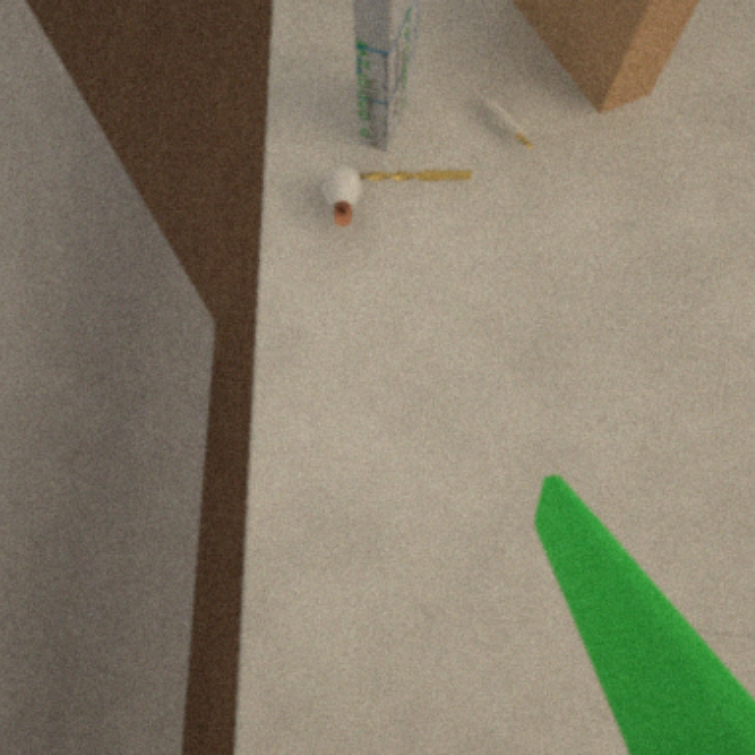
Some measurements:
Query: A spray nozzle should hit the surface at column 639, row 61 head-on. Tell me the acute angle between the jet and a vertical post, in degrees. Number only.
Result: 90
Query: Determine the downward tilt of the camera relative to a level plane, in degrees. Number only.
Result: 69
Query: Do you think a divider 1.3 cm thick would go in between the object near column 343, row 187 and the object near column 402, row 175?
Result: no
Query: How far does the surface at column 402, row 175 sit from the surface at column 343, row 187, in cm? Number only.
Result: 4.9
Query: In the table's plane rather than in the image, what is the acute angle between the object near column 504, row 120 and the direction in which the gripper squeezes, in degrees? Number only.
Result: 58
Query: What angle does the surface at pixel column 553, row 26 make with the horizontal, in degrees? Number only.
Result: 90
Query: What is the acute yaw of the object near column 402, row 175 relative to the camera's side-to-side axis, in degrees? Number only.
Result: 1
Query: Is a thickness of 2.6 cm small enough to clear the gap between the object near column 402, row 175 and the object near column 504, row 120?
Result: yes
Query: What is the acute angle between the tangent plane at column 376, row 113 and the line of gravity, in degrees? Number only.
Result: 0
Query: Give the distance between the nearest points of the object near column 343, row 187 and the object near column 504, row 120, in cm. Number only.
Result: 10.8
